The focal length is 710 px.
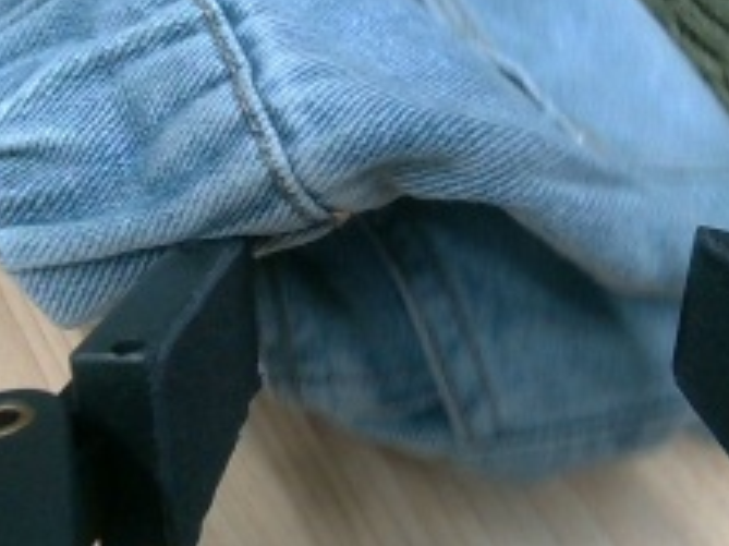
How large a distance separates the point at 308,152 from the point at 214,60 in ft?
0.065

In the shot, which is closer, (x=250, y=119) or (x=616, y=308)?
(x=250, y=119)

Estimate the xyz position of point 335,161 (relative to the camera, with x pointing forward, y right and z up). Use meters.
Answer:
(0.088, -0.004, 0.014)

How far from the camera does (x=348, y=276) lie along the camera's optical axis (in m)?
0.146

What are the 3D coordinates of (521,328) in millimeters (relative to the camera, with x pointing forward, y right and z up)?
(143, 32, -11)

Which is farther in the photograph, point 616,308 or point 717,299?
point 616,308

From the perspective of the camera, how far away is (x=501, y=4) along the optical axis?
0.506ft

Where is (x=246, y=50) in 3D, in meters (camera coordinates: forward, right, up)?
(0.094, -0.015, 0.029)

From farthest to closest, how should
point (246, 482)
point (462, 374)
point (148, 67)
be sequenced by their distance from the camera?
point (246, 482), point (462, 374), point (148, 67)

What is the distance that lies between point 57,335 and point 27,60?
107mm

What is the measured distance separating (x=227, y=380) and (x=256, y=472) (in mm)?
105

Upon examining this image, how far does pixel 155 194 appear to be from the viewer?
96 millimetres

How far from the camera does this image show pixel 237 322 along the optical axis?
9.2 centimetres

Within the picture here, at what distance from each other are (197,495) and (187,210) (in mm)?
36

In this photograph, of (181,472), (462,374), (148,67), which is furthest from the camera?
(462,374)

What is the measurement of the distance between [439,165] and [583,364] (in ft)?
0.226

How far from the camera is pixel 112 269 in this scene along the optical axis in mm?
101

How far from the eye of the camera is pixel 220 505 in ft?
0.592

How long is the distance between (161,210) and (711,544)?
0.586 feet

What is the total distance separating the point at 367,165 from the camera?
0.292 ft

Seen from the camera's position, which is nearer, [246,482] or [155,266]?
[155,266]

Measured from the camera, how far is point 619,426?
5.91 inches

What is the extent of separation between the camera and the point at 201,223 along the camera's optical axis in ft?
0.311
